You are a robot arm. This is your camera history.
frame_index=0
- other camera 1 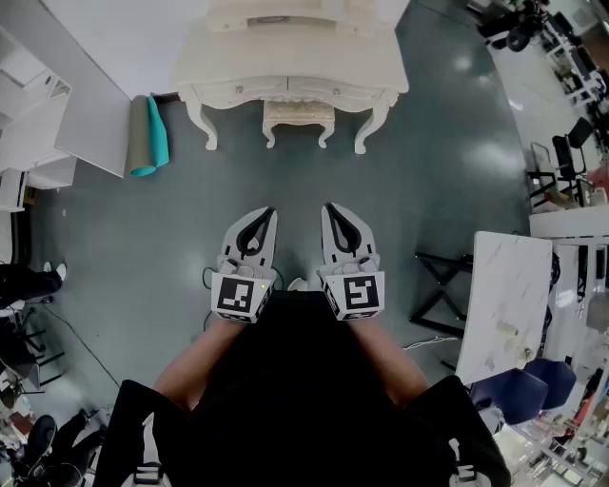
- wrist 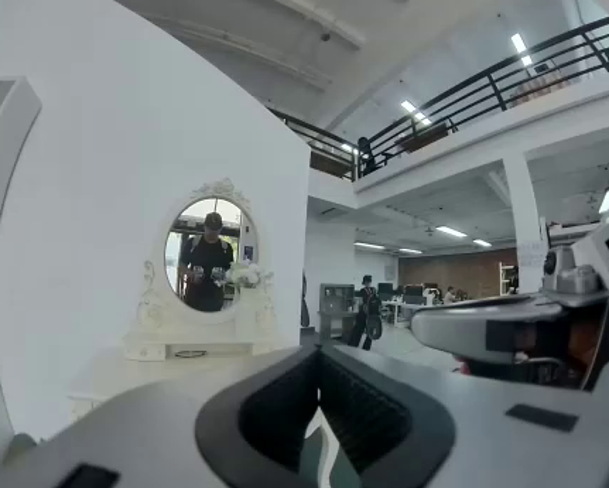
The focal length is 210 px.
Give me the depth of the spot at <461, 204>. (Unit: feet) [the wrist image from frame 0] 10.0
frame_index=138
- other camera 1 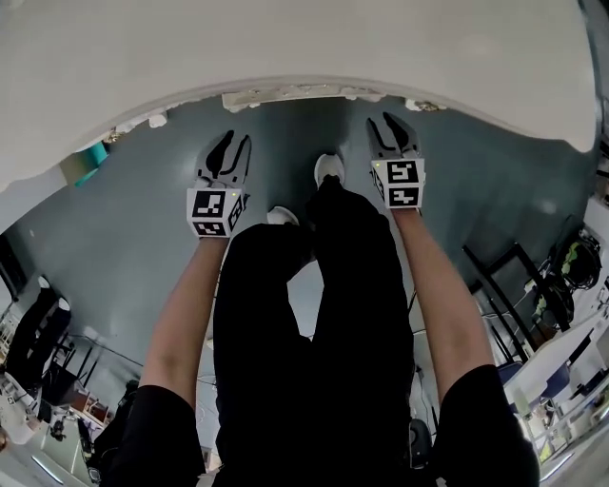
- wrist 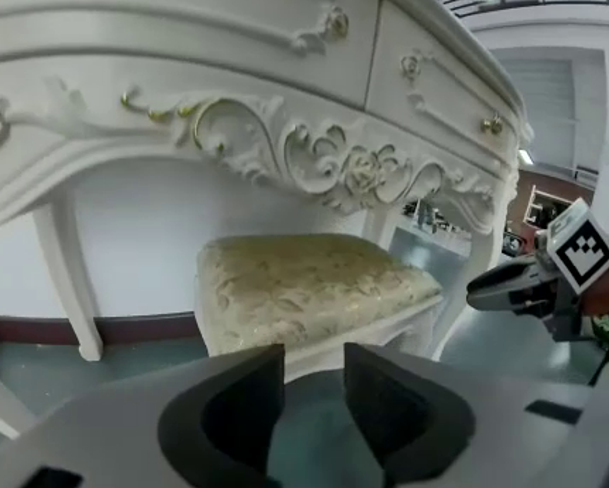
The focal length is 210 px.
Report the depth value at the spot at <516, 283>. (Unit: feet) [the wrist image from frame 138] 0.6
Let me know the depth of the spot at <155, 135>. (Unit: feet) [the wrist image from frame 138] 0.3
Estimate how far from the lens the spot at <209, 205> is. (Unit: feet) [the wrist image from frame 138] 1.7
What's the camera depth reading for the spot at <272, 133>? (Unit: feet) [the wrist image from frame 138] 0.4
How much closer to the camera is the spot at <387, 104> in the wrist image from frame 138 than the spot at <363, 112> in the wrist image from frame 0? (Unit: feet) 14.8
